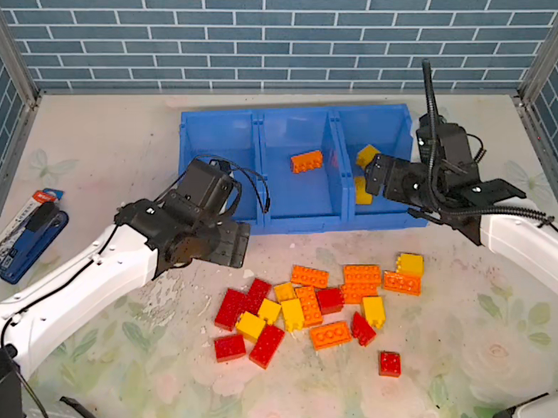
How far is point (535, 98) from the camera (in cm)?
127.3
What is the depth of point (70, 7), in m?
1.10
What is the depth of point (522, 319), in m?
0.90
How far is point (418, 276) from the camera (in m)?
0.94
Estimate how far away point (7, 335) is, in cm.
44.0
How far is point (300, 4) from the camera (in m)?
1.09
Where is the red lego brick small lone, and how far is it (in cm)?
(388, 364), 83.6 cm
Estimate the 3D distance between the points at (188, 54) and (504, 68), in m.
0.75
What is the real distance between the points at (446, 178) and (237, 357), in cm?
44.6
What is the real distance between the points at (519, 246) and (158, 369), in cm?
58.6
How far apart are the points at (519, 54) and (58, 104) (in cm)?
108.0
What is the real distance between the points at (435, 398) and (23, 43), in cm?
108.3
